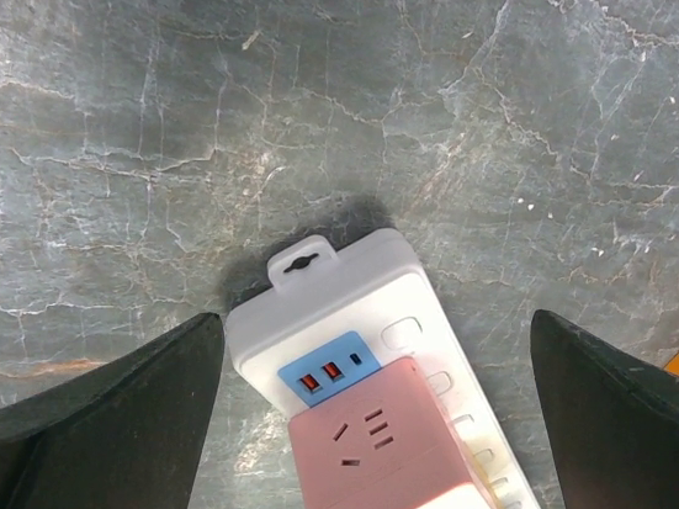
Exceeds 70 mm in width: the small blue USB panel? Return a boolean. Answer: False
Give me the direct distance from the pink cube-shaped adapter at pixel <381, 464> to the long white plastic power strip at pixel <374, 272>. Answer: 68 mm
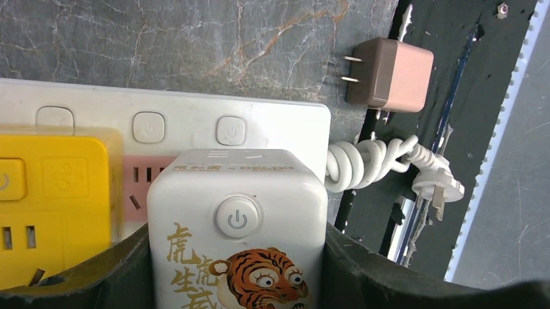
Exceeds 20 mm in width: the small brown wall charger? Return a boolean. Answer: True
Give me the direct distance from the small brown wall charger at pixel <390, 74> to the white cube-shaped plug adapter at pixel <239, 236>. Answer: 159 mm
